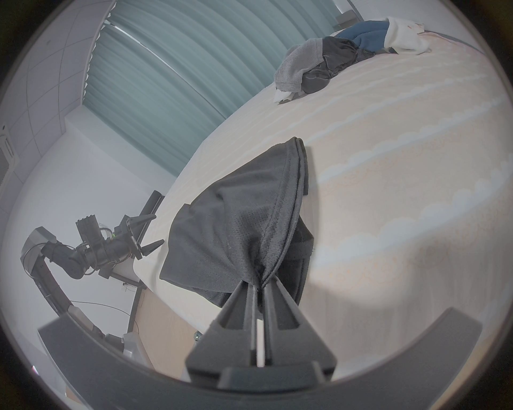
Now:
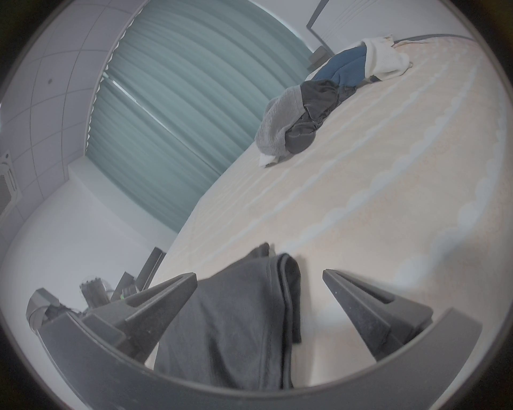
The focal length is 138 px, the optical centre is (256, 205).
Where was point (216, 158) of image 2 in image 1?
[224, 102]
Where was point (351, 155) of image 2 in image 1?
[354, 94]
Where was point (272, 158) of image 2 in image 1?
[288, 94]
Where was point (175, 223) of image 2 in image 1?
[175, 167]
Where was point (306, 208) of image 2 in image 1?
[314, 123]
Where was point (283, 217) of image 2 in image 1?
[294, 131]
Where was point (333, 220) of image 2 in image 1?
[334, 127]
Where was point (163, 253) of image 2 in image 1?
[162, 196]
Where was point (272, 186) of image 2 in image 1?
[285, 115]
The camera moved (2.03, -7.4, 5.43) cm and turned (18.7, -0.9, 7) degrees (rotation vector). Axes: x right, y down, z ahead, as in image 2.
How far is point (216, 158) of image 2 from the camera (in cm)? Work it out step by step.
Same point in image 1: (224, 102)
Lens distortion: too large to triangulate
Depth by eye ≈ 157.7 cm
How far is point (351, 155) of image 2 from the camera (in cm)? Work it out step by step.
Same point in image 1: (354, 94)
Lens distortion: too large to triangulate
Depth by eye ≈ 14.8 cm
